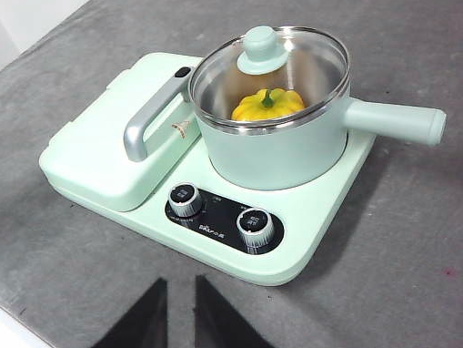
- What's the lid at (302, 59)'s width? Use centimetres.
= 9.9
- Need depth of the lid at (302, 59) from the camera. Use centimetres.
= 43.0
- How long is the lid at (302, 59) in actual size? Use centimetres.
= 15.6
